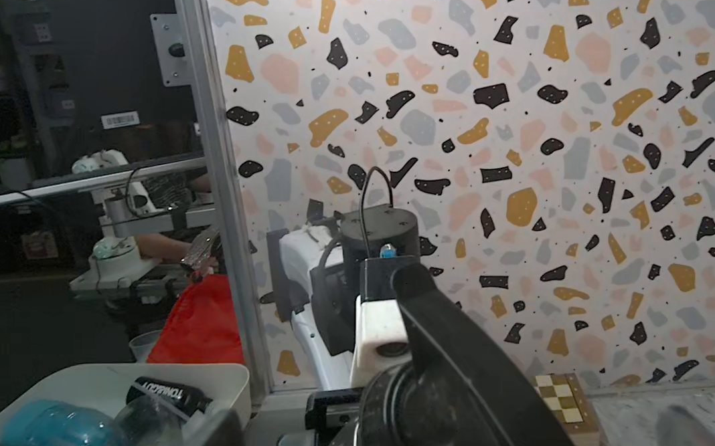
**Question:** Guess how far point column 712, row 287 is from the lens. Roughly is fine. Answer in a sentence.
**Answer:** Relative to the camera, point column 712, row 287 sits at a depth of 28 in.

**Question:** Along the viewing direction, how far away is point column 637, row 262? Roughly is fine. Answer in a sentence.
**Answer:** The camera's distance to point column 637, row 262 comes out to 29 in.

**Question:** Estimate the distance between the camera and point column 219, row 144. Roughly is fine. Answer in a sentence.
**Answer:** The camera's distance to point column 219, row 144 comes out to 30 in.

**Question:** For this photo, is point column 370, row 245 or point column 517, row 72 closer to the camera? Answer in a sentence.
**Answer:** Of point column 370, row 245 and point column 517, row 72, nearest the camera position is point column 370, row 245.

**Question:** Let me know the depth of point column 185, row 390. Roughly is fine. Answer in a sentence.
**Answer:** By my estimate, point column 185, row 390 is 33 in from the camera.

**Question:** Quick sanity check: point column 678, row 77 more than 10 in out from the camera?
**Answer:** yes

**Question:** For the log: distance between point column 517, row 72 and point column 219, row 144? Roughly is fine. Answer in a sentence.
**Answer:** The segment joining point column 517, row 72 and point column 219, row 144 has a length of 19 in.

